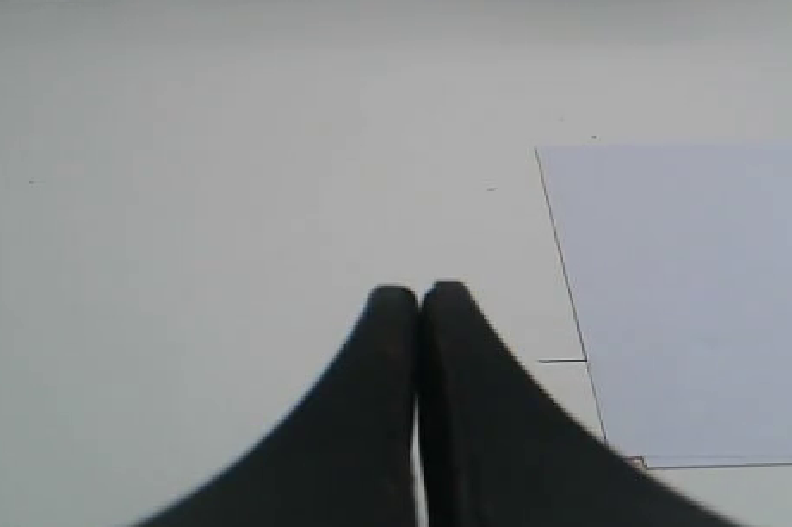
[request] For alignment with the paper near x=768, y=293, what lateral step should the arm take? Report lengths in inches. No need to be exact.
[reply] 6 in right
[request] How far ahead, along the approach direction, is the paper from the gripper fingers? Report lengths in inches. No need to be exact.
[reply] 10 in
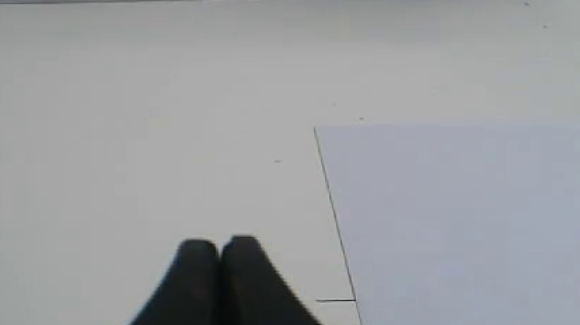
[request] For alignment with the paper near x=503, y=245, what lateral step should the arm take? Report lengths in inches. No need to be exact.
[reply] 6 in right
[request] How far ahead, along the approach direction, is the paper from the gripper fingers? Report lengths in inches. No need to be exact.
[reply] 10 in
